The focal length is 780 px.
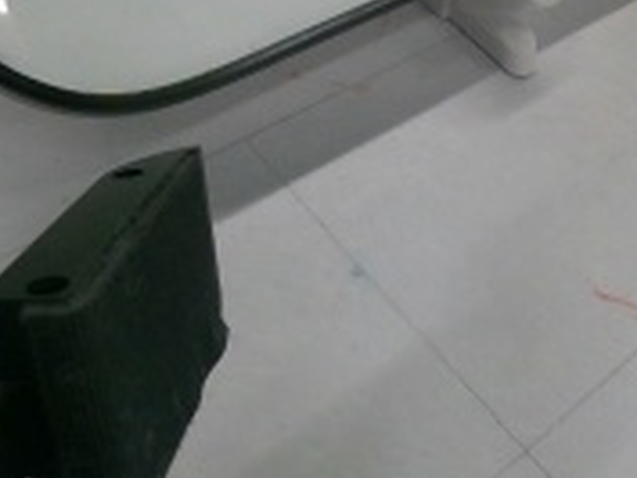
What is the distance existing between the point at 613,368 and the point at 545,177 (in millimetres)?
50

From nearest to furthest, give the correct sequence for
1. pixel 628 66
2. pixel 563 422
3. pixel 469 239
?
pixel 563 422 < pixel 469 239 < pixel 628 66

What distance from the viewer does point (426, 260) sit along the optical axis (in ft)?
0.542

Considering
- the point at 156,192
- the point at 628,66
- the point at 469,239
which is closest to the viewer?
the point at 156,192

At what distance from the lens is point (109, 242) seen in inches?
3.39

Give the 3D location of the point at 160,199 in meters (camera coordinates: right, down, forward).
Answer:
(-0.018, -0.004, 0.095)

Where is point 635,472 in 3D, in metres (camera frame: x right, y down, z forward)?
(0.060, 0.045, 0.139)

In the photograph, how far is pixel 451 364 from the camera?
15.1 centimetres

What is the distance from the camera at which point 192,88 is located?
15.0 centimetres

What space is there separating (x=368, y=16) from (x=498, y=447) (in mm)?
91

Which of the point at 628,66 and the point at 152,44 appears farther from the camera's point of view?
the point at 628,66

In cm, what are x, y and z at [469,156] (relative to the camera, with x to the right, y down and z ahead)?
(3.6, -2.0, 18.2)

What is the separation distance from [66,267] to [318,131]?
0.359 ft

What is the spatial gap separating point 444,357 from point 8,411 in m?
0.091

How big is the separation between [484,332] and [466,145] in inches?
1.97

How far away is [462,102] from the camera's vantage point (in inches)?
7.56

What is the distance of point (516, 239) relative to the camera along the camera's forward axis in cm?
16.9

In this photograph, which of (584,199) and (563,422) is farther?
(584,199)

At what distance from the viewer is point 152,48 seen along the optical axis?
14.6cm

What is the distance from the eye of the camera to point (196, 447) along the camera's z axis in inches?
5.56

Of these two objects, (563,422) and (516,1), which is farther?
(516,1)

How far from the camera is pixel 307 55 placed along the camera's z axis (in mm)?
199

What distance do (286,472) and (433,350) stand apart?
37mm
